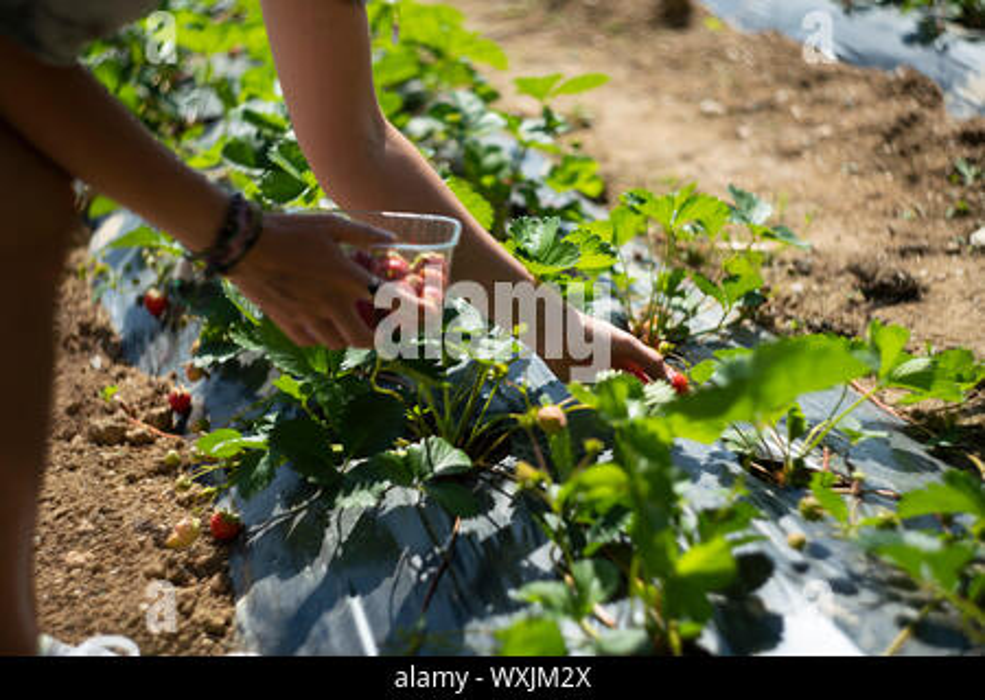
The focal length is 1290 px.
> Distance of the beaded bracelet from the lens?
The depth is 0.930m.
